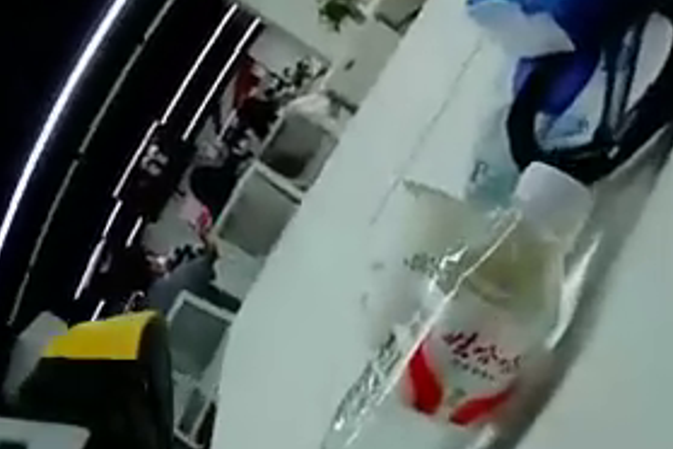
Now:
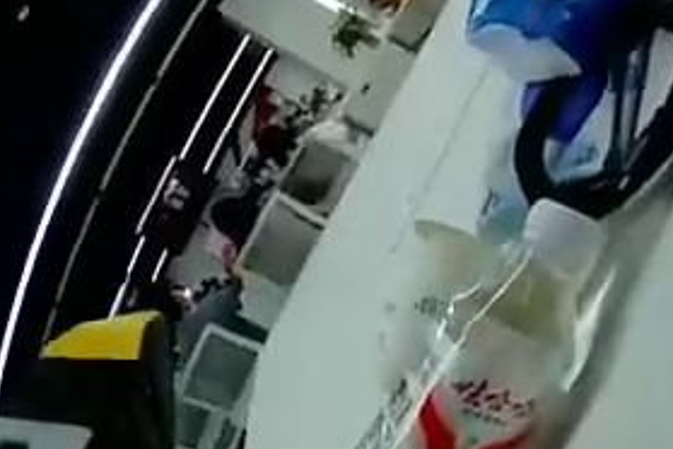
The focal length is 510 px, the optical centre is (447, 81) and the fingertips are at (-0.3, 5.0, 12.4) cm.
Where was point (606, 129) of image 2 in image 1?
[597, 103]
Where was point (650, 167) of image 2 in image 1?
[639, 139]
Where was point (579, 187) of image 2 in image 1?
[569, 155]
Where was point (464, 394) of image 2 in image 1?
[453, 346]
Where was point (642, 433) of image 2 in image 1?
[624, 396]
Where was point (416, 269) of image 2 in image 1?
[402, 232]
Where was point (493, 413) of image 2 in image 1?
[480, 366]
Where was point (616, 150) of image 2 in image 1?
[606, 124]
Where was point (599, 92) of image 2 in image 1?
[591, 70]
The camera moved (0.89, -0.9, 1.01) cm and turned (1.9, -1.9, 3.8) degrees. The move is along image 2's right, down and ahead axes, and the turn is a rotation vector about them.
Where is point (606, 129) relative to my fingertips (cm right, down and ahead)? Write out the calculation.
Match in image 1: (597, 103)
Lens distortion: small
With the camera's turn undone = (597, 103) rotated by (-1.9, 1.9, -3.8) degrees = (618, 110)
Shift in y = 110 - 129 = -19 px
Pixels from centre = 110 - 81 = 29 px
Depth = (focal length * move down - pixels from centre * move ahead) / shift = (510 * (-0.9) - 29 * 1.01) / (-19) = (-459 - 29.29) / (-19) = -488.29 / (-19) = 25.7 cm
Right of the camera: about 8.3 cm
Down from the camera: about 2.5 cm
Offset = (right, down, depth) - fingertips = (8.3, 2.5, 25.7) - (-0.3, 5.0, 12.4) = (8.6, -2.5, 13.3) cm
Between the fingers? no
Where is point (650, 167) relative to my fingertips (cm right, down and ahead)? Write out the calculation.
Match in image 1: (639, 139)
Lens distortion: too large to triangulate
Depth by eye: about 20.2 cm
Right of the camera: about 8.6 cm
Down from the camera: about 3.7 cm
Offset = (right, down, depth) - fingertips = (8.6, 3.7, 20.2) - (-0.3, 5.0, 12.4) = (8.9, -1.3, 7.8) cm
Between the fingers? no
